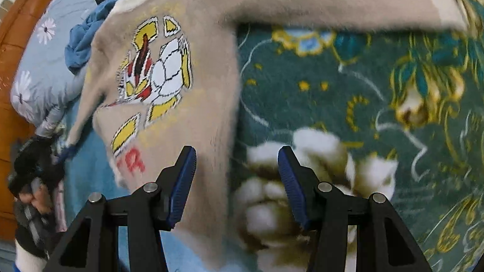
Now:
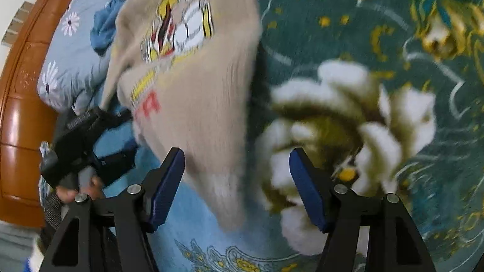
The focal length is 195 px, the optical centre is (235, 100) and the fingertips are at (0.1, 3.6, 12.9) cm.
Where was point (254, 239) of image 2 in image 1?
[234, 271]
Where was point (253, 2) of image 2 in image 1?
[233, 54]
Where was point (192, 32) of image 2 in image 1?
[170, 75]
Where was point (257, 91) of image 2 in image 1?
[234, 148]
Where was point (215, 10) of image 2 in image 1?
[194, 57]
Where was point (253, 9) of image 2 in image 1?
[234, 63]
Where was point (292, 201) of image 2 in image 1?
[266, 245]
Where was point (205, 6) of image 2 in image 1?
[184, 49]
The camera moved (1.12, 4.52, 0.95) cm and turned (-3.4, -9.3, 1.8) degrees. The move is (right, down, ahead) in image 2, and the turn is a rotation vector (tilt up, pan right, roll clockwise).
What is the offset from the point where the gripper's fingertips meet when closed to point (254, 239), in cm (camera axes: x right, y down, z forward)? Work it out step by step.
Match in image 1: (234, 271)
Lens distortion: too large to triangulate
Estimated depth: about 14.7 cm
Right of the camera: about 1.8 cm
Down from the camera: about 13.1 cm
Offset = (right, down, depth) - fingertips = (1.8, 13.1, 14.7) - (0.1, 3.6, 12.9) = (1.7, 9.5, 1.8) cm
Between the fingers? no
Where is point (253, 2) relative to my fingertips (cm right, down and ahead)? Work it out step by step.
Match in image 1: (233, 54)
Lens distortion: too large to triangulate
Estimated depth: about 19.2 cm
Right of the camera: about 1.9 cm
Down from the camera: about -10.7 cm
Offset = (right, down, depth) - fingertips = (1.9, -10.7, 19.2) - (0.1, 3.6, 12.9) = (1.8, -14.3, 6.3) cm
Between the fingers? no
